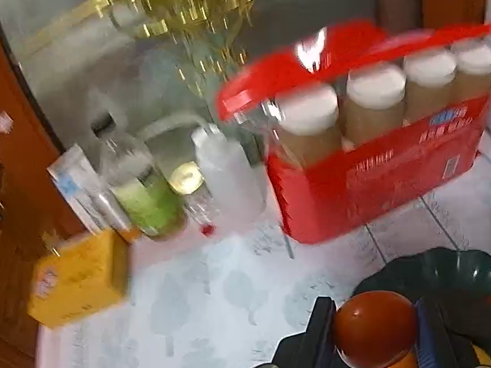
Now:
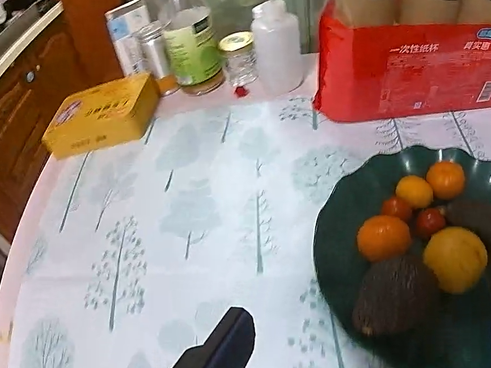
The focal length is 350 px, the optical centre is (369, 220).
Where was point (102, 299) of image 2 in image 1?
out of view
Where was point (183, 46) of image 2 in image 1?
[137, 201]
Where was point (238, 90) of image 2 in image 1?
[205, 229]
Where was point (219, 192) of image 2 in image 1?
[222, 349]
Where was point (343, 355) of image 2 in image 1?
out of view
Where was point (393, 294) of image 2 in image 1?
out of view
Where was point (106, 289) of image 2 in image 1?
out of view
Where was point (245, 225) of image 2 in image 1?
out of view
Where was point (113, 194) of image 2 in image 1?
[120, 366]
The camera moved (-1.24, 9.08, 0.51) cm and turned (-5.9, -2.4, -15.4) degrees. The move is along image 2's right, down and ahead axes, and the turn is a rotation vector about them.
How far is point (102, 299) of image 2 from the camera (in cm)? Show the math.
Match in image 1: out of view, so can't triangulate
Depth by eye ≈ 27.4 cm
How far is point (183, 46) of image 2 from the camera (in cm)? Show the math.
Match in image 1: (137, 201)
Lens distortion: too large to triangulate
Depth by eye ≈ 37.3 cm
